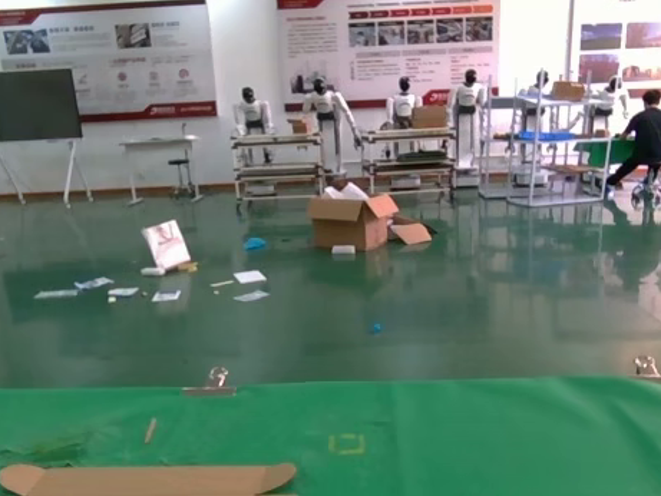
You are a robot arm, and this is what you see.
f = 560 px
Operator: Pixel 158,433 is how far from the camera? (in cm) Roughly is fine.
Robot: Approx. 66 cm.
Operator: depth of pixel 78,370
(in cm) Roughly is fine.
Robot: Approx. 264 cm.
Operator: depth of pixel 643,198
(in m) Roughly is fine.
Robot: Approx. 6.45 m.
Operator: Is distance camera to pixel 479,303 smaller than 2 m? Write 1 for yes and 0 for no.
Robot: 0
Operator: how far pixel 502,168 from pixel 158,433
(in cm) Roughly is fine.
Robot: Approx. 684 cm.
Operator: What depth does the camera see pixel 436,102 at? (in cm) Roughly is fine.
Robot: Approx. 723 cm.
